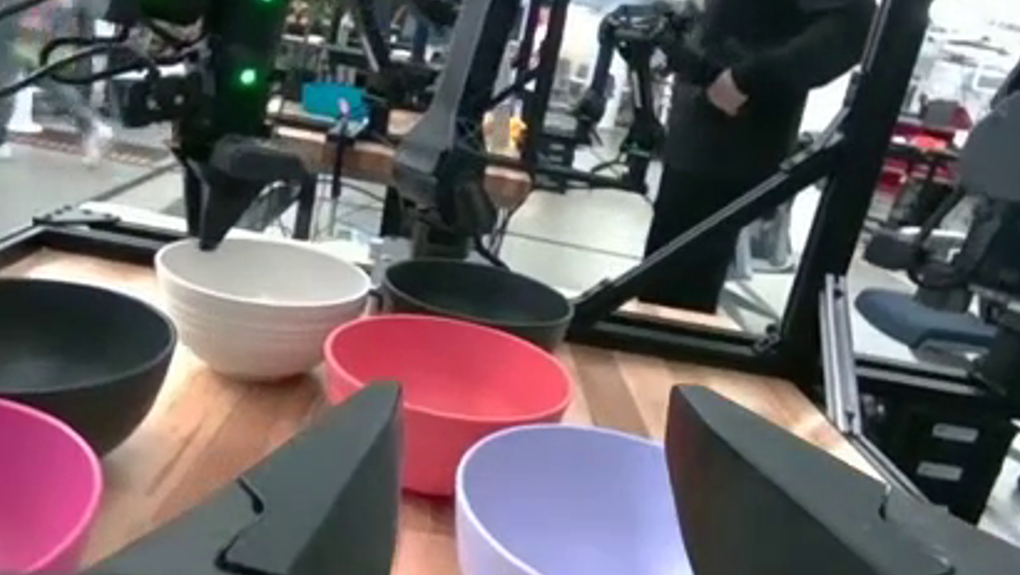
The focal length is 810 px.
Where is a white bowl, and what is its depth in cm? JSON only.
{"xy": [267, 280], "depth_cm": 64.2}
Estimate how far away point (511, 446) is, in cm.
40.0
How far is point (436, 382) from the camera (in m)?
0.551
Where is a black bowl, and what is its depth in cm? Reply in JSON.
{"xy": [53, 347], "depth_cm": 47.7}
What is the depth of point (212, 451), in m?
0.474
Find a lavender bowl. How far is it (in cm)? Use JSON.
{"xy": [573, 553], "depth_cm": 39.7}
